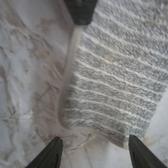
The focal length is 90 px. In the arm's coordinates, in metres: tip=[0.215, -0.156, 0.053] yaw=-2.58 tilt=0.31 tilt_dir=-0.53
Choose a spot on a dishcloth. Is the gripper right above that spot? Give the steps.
Dishcloth: pixel (123, 72)
Spot straight below the gripper: (100, 116)
Offset right in the image ≈ 0.027 m
Offset up in the image ≈ 0.061 m
Image right, in the arm's axes = (cos(yaw), sin(yaw)) = (cos(-2.58), sin(-2.58)) = (-0.846, -0.533)
Image up, in the arm's axes = (-sin(yaw), cos(yaw)) = (0.533, -0.846)
Move = offset right × image right + offset up × image up = 0.027 × (-0.846, -0.533) + 0.061 × (0.533, -0.846) = (0.010, -0.066) m
Target = tip + move = (0.215, -0.156) + (0.010, -0.066) = (0.225, -0.222) m
Length of the move = √(0.010² + (-0.066)²) = 0.067 m
Lined up (within 0.02 m)? 0.067 ≥ 0.02, so no
